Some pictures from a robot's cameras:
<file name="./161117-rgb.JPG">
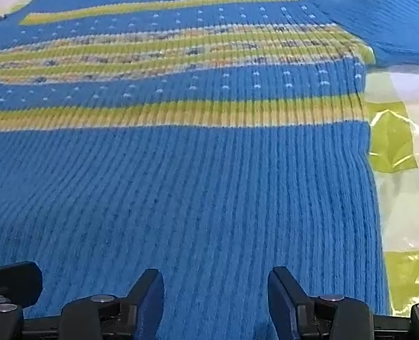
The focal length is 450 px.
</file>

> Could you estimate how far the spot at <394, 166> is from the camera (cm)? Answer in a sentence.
The estimated depth of the spot at <394, 166> from the camera is 24.4 centimeters.
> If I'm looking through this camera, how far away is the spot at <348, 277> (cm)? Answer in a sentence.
The distance between the lens and the spot at <348, 277> is 19.1 centimeters.
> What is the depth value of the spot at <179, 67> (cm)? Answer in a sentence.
From the lens, the spot at <179, 67> is about 32.7 centimeters away.
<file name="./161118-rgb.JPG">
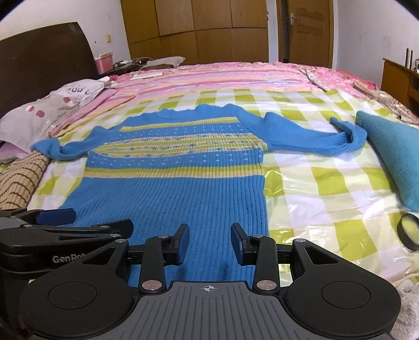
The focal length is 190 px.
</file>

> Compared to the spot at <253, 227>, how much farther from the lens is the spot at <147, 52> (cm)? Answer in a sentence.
In this image, the spot at <147, 52> is behind the spot at <253, 227> by roughly 171.7 centimeters.
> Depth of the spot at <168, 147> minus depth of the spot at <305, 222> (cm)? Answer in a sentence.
In this image, the spot at <168, 147> is behind the spot at <305, 222> by roughly 14.5 centimeters.
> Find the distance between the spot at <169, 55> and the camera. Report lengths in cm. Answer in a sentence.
The distance between the lens and the spot at <169, 55> is 197.3 centimeters.
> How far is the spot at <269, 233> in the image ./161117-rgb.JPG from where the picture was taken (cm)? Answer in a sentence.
The distance between the camera and the spot at <269, 233> in the image ./161117-rgb.JPG comes out to 21.4 centimeters.
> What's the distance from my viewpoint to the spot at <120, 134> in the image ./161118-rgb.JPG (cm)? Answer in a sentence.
Seen from the camera, the spot at <120, 134> in the image ./161118-rgb.JPG lies at a depth of 41.9 centimeters.
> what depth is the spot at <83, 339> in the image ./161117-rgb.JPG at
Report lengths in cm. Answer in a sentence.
The distance from the camera to the spot at <83, 339> in the image ./161117-rgb.JPG is 7.6 centimeters.
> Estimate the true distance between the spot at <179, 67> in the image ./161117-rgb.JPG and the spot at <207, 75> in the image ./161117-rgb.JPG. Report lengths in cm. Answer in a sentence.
distance from the spot at <179, 67> in the image ./161117-rgb.JPG to the spot at <207, 75> in the image ./161117-rgb.JPG is roughly 3.0 centimeters
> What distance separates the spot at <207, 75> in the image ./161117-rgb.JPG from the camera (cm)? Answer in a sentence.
The spot at <207, 75> in the image ./161117-rgb.JPG is at a depth of 30.7 centimeters.
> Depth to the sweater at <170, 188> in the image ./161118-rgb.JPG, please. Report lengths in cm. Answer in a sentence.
The sweater at <170, 188> in the image ./161118-rgb.JPG has a depth from the camera of 27.4 centimeters.
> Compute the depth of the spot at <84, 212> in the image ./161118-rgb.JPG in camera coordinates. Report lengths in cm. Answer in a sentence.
From where the picture was taken, the spot at <84, 212> in the image ./161118-rgb.JPG is about 25.2 centimeters away.
